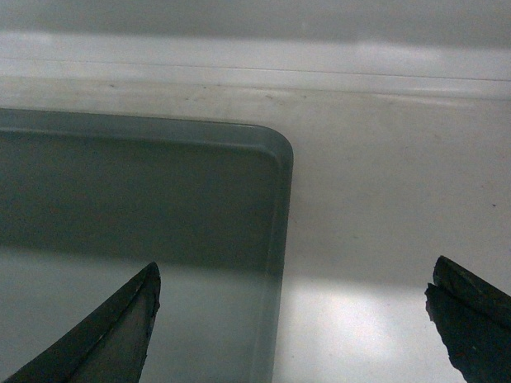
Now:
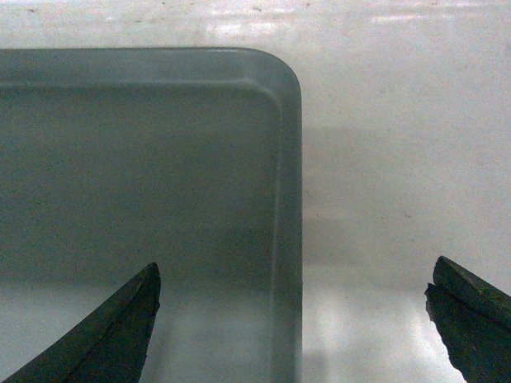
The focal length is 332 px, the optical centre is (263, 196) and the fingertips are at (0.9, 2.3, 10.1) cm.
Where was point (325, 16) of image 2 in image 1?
[316, 105]
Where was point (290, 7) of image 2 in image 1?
[292, 97]
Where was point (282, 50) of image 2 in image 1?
[284, 127]
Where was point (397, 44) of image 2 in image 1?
[363, 129]
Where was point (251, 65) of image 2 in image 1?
[263, 136]
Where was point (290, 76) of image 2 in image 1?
[288, 146]
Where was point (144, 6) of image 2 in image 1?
[191, 88]
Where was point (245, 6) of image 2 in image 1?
[262, 94]
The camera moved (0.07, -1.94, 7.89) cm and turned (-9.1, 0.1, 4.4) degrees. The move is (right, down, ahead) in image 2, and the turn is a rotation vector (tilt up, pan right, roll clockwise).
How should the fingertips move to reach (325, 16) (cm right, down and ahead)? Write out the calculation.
In image 1: (316, 105)
Lens distortion: small, but the parallax is too slight for a reliable depth
Estimated depth ~ 21.2 cm
Right of the camera = (x - centre x) * depth / focal length = (325 - 263) * 21.2 / 332 = 4.0 cm
Down from the camera = (y - centre y) * depth / focal length = (16 - 196) * 21.2 / 332 = -11.5 cm
From the fingertips = (right, down, depth) - fingertips = (4.0, -11.5, 21.2) - (0.9, 2.3, 10.1) = (3.1, -13.8, 11.1) cm
Would the fingertips close on that exact spot? no
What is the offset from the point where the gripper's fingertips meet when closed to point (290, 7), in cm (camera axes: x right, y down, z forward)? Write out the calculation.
In image 1: (292, 97)
Lens distortion: small, but the parallax is too slight for a reliable depth
Estimated depth ~ 21.6 cm
Right of the camera = (x - centre x) * depth / focal length = (290 - 263) * 21.6 / 332 = 1.8 cm
Down from the camera = (y - centre y) * depth / focal length = (7 - 196) * 21.6 / 332 = -12.3 cm
From the fingertips = (right, down, depth) - fingertips = (1.8, -12.3, 21.6) - (0.9, 2.3, 10.1) = (0.9, -14.6, 11.5) cm
Would the fingertips close on that exact spot? no
